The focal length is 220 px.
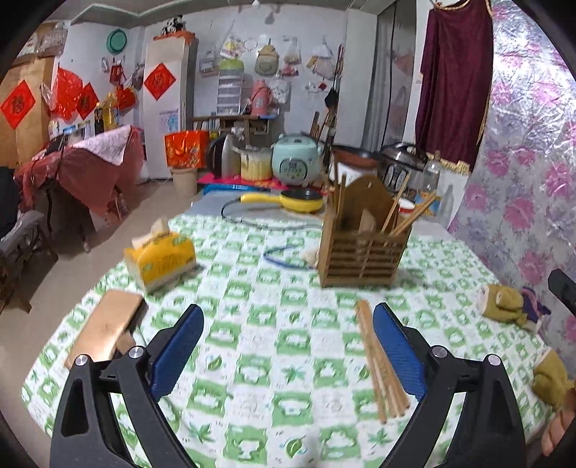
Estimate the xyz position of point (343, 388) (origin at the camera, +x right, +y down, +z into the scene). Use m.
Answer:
(0.065, 0.171, 0.219)

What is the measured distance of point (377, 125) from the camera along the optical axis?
6.609ft

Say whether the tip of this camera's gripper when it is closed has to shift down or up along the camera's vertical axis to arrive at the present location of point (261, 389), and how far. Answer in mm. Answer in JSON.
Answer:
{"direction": "down", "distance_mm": 129}

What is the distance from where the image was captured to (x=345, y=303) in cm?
35.6

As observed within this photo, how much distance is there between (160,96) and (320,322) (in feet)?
8.41

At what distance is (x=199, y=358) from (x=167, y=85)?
2.51 m

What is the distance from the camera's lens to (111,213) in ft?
4.56

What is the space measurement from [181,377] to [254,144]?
2190 millimetres

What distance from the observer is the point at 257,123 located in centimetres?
189.4

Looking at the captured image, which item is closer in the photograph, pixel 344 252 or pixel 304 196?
pixel 344 252

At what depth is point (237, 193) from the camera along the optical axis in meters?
0.89

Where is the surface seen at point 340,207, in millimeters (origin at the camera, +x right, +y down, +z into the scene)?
(75, -56, 315)

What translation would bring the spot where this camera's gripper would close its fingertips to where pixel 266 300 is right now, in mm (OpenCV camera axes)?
(-35, 53, 216)

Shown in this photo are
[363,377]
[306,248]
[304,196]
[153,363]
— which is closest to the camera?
[153,363]

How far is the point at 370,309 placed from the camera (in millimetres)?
342

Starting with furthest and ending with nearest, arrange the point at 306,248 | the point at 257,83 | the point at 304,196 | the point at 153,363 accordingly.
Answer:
the point at 257,83 > the point at 304,196 > the point at 306,248 > the point at 153,363

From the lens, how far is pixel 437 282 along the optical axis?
0.41 m

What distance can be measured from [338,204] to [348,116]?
214.2cm

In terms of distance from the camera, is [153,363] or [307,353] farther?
[307,353]

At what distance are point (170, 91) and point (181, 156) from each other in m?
0.83

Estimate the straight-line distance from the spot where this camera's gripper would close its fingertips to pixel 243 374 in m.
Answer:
0.16

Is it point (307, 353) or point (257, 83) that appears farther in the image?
point (257, 83)

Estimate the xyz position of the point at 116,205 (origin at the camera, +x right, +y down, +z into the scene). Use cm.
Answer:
(-144.2, -33.8, 141.3)

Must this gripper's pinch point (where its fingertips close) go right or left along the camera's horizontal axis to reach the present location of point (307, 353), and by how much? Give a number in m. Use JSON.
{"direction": "right", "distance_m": 0.024}

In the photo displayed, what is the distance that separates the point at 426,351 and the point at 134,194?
259.2 centimetres

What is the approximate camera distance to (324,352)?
10.55 inches

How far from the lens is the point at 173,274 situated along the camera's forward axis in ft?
1.14
